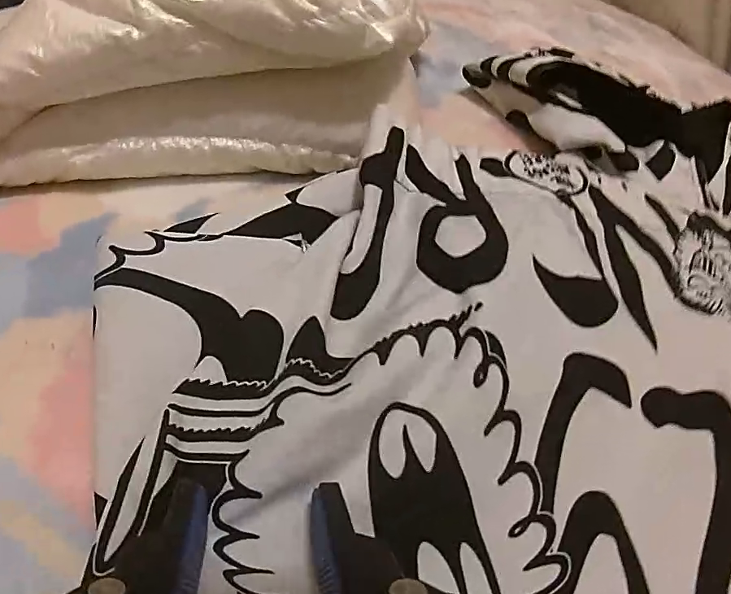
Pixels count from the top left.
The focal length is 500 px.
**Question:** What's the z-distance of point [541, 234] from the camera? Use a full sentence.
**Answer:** The estimated depth of point [541, 234] from the camera is 8 inches.

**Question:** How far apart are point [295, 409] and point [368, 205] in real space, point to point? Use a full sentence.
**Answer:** Measured point to point, point [295, 409] and point [368, 205] are 4 inches apart.

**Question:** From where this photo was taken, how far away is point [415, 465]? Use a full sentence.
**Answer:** In camera coordinates, point [415, 465] has a depth of 5 inches.

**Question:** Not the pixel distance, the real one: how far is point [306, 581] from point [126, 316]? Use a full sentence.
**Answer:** The distance separating point [306, 581] and point [126, 316] is roughly 4 inches.

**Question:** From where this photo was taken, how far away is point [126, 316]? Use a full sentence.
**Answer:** Point [126, 316] appears at a camera distance of 6 inches.

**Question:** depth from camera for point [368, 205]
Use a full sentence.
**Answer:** By my estimate, point [368, 205] is 8 inches from the camera.

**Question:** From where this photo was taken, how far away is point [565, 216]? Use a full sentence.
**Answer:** Measured from the camera, point [565, 216] is 9 inches away.

